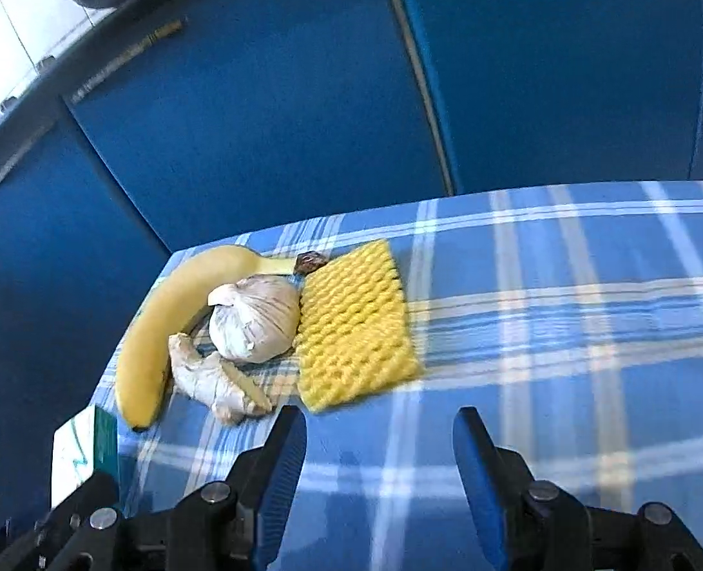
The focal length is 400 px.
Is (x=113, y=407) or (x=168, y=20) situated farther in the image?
(x=168, y=20)

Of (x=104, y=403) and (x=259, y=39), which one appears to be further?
(x=259, y=39)

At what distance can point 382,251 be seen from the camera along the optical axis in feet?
0.670

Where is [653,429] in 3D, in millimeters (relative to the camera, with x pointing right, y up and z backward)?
(116, -54, -112)

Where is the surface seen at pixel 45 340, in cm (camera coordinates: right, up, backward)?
(-56.8, -8.6, -56.3)

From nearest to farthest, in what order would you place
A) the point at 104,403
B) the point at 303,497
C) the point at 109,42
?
the point at 303,497 → the point at 104,403 → the point at 109,42

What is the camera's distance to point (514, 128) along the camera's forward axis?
17.22 inches

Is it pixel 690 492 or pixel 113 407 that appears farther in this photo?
pixel 113 407

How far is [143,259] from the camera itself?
49.7cm

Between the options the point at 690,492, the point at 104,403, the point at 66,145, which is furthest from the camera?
the point at 66,145

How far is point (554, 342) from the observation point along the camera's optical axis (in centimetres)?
15.5

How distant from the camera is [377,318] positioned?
184mm

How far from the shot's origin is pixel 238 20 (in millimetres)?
324

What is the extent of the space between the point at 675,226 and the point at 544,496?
19.7 cm

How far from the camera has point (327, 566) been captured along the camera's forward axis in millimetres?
127

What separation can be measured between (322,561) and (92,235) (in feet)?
1.666

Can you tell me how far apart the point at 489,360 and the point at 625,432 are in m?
0.068

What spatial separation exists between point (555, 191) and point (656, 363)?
13.4 centimetres

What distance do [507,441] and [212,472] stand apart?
0.465 ft

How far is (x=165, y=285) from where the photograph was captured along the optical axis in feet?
0.820

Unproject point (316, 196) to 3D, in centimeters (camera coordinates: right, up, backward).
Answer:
(-4.4, 11.1, -47.9)

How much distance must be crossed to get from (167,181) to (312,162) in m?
0.179

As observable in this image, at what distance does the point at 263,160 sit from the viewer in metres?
0.437
